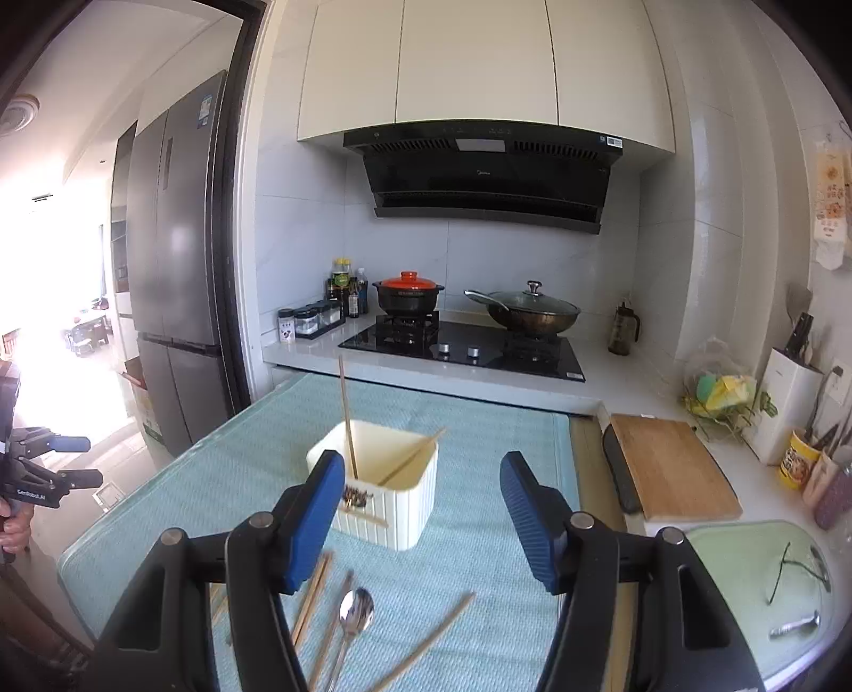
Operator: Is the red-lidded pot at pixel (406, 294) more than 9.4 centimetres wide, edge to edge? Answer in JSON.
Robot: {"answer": true}
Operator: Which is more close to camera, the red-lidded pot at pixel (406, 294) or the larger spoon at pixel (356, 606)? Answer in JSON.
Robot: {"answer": "larger spoon"}
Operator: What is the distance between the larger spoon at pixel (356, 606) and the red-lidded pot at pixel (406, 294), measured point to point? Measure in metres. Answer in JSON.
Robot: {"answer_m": 0.899}
